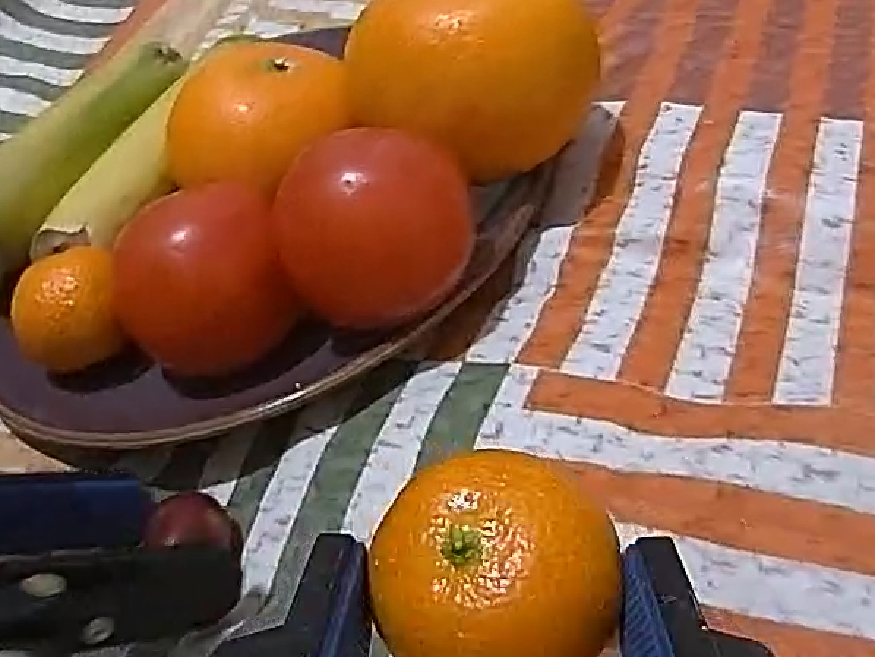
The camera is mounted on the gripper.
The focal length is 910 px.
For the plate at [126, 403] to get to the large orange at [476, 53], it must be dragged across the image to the right.
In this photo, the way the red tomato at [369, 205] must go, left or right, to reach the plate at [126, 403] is left.
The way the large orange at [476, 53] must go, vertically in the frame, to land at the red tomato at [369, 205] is down.
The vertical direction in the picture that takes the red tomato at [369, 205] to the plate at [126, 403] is down.
